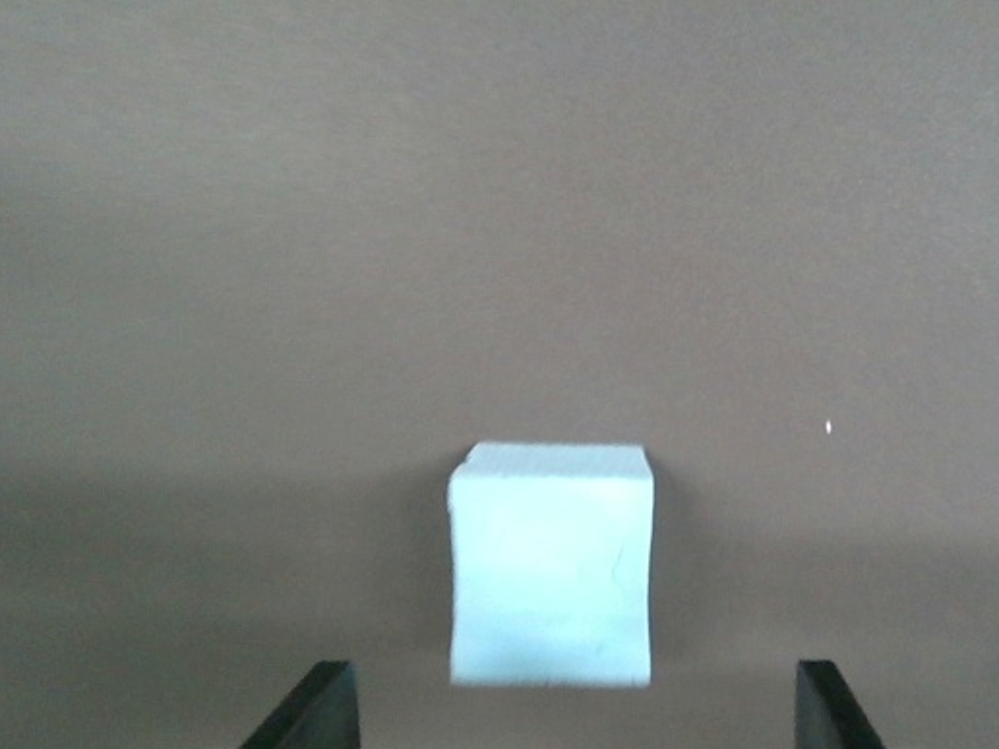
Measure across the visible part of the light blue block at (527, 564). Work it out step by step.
Actual size ≈ 5.5 cm
Edges: (454, 564), (647, 564)
Apparent size = 647 - 454 = 193 px
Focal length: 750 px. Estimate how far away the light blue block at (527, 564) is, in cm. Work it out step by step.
Depth = focal length · actual size / apparent size = 750 · 5.5 / 193 = 21.4 cm
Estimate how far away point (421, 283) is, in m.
0.257
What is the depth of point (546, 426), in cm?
26.7
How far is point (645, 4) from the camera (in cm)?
24.9
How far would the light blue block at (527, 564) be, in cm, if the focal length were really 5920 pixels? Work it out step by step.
Depth = focal length · actual size / apparent size = 5920 · 5.5 / 193 = 168.7 cm
